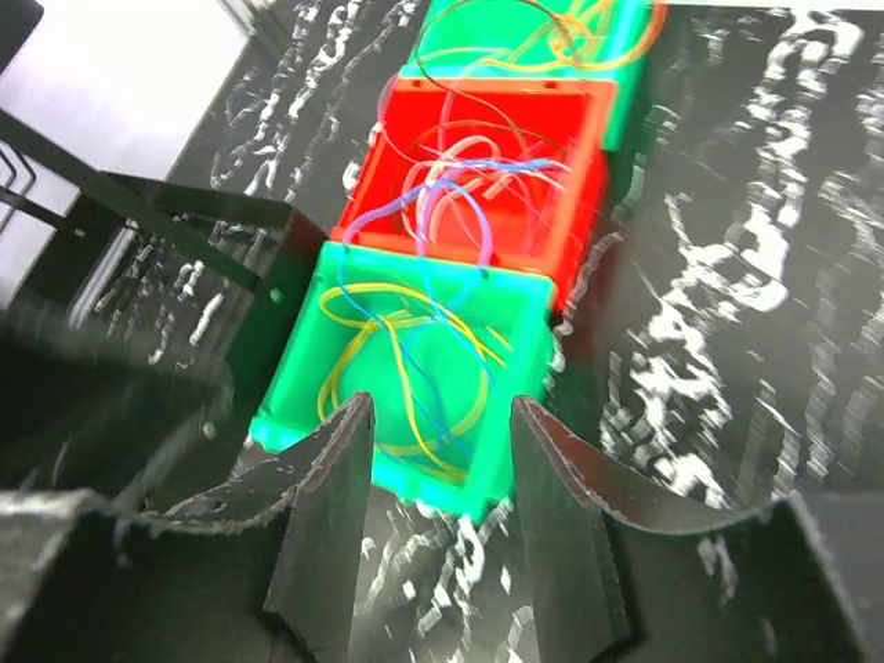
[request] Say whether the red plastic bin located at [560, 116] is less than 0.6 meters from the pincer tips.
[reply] yes
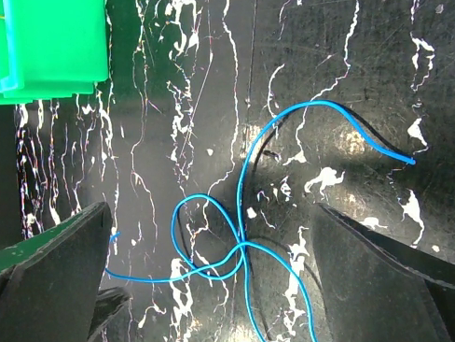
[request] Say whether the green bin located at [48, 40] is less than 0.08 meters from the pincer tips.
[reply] no
